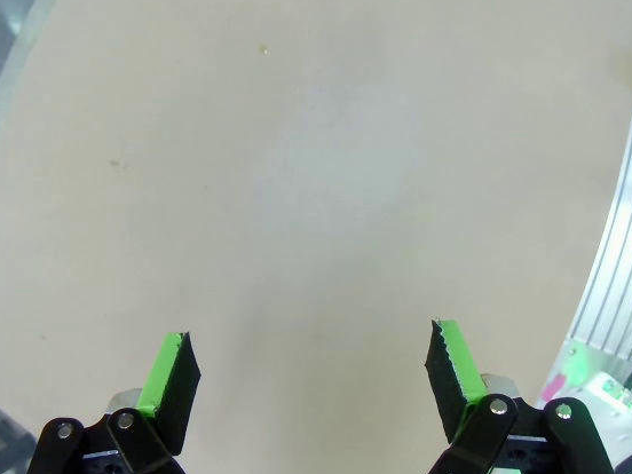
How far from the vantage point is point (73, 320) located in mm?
345

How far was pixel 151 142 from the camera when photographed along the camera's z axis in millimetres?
335

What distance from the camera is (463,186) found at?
321 millimetres

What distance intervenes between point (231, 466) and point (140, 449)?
30.1cm

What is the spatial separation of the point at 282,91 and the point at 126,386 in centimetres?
30.0

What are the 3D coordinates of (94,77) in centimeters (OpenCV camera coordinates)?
(-21.1, -15.2, 33.7)

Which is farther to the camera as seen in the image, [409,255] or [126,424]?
[409,255]

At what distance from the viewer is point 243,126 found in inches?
12.98

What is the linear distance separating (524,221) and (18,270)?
1.582ft

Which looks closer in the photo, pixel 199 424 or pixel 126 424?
pixel 126 424

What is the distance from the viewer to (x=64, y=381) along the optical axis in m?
0.348

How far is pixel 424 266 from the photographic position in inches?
12.77

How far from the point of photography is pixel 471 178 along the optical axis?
1.050 ft

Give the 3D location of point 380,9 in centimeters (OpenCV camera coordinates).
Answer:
(5.7, -19.6, 32.0)

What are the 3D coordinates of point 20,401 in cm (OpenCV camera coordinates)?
(-32.9, 18.6, 35.4)

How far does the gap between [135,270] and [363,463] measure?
0.866ft

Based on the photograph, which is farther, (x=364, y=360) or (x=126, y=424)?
(x=364, y=360)

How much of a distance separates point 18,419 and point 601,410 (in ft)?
2.216

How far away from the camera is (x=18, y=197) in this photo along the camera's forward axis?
346 mm

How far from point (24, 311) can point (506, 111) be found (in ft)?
1.634

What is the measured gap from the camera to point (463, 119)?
1.046ft
